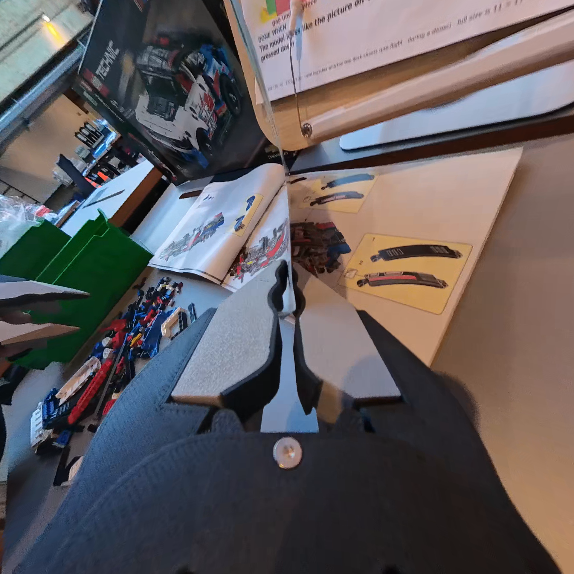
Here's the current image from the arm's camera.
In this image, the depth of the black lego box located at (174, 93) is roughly 39.4 centimetres.
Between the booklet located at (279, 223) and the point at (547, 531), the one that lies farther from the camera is the booklet located at (279, 223).
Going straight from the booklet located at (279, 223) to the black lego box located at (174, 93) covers 31.0 centimetres.
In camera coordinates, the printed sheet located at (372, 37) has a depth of 18.1 centimetres.
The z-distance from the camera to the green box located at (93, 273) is 43.8 centimetres.
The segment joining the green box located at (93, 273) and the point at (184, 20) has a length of 40.1 centimetres.
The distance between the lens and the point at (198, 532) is 4.0 centimetres.
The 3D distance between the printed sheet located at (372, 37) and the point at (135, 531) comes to 28.3 centimetres.
